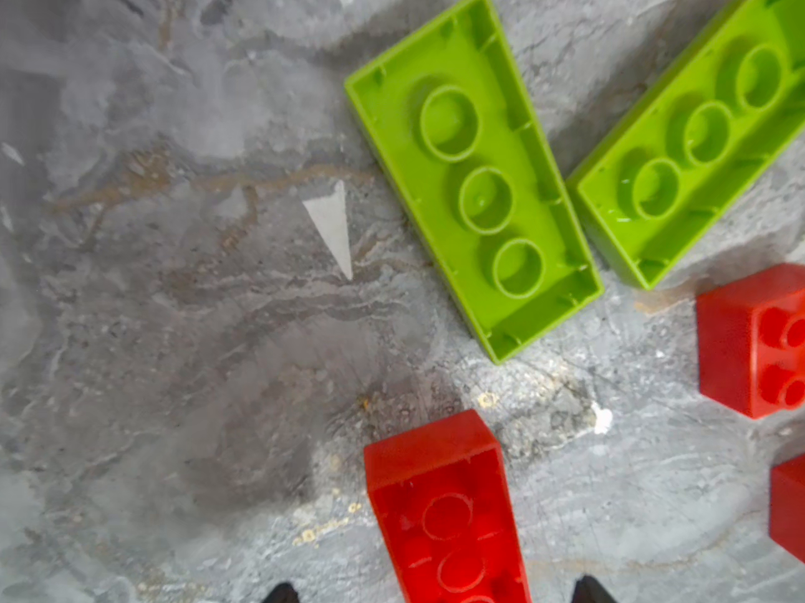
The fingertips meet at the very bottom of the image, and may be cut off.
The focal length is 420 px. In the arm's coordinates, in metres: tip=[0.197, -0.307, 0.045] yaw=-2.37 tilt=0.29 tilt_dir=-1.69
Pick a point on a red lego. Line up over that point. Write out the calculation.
Red lego: pixel (431, 468)
Where the gripper would land: (426, 566)
Offset right in the image ~ 0.002 m
Offset up in the image ~ 0.025 m
Image right, in the arm's axes = (cos(yaw), sin(yaw)) = (cos(-2.37), sin(-2.37)) = (-0.717, -0.697)
Image up, in the arm's axes = (-sin(yaw), cos(yaw)) = (0.697, -0.717)
Move = offset right * image right + offset up * image up = 0.002 * (-0.717, -0.697) + 0.025 * (0.697, -0.717) = (0.016, -0.019) m
New position = tip + move = (0.197, -0.307) + (0.016, -0.019) = (0.213, -0.326) m
Length of the move = sqrt(0.016**2 + (-0.019)**2) = 0.025 m
Lined up before moving (within 0.02 m)? 0.025 >= 0.02, so no
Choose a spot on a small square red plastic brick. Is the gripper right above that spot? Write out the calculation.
Small square red plastic brick: pixel (777, 323)
Where the gripper would land: (426, 566)
Offset right in the image ~ 0.090 m
Offset up in the image ~ 0.055 m
Image right, in the arm's axes = (cos(yaw), sin(yaw)) = (cos(-2.37), sin(-2.37)) = (-0.717, -0.697)
Image up, in the arm's axes = (-sin(yaw), cos(yaw)) = (0.697, -0.717)
Move = offset right * image right + offset up * image up = 0.090 * (-0.717, -0.697) + 0.055 * (0.697, -0.717) = (-0.026, -0.102) m
New position = tip + move = (0.197, -0.307) + (-0.026, -0.102) = (0.171, -0.409) m
Length of the move = sqrt((-0.026)**2 + (-0.102)**2) = 0.105 m
Lined up (within 0.02 m)? 0.105 >= 0.02, so no
